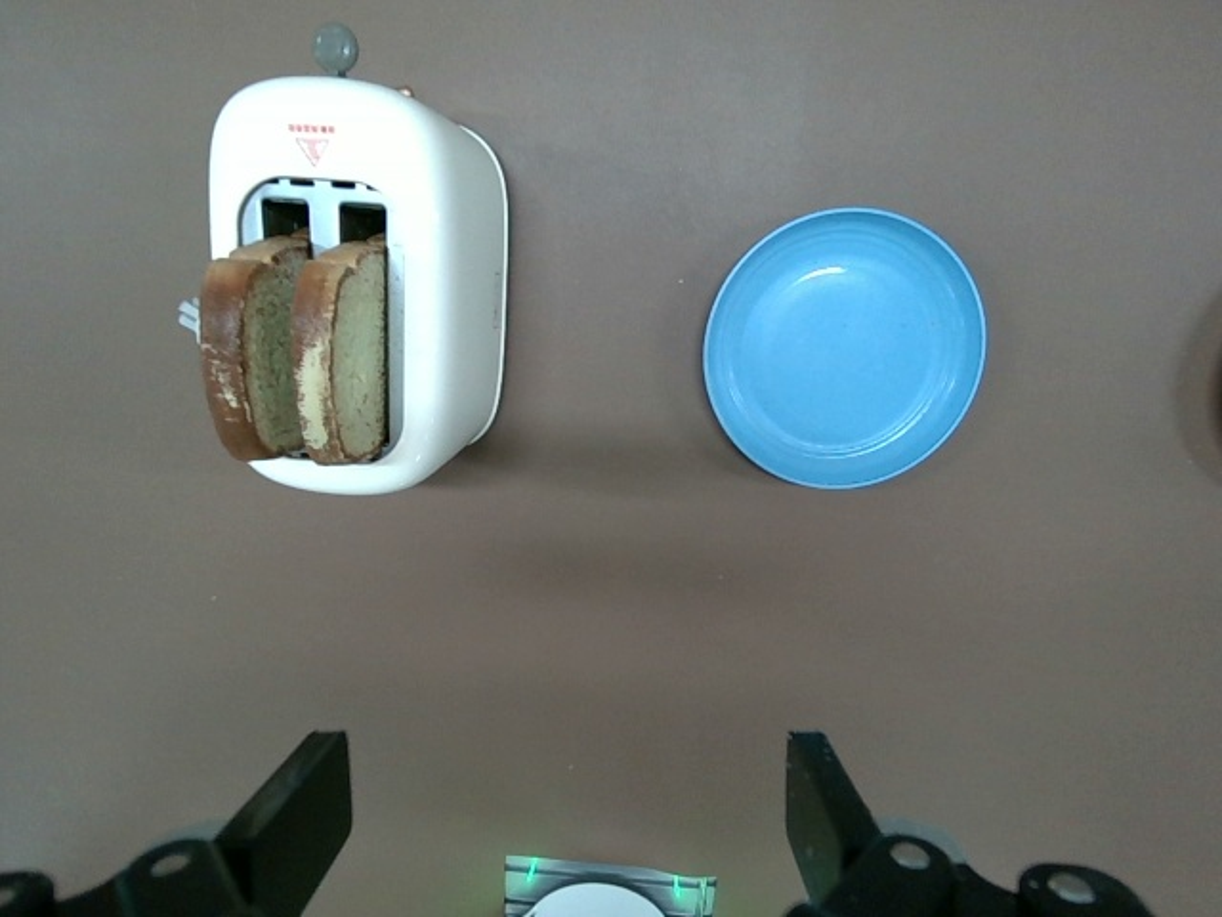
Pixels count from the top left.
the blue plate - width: 197 mm
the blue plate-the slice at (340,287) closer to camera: The slice
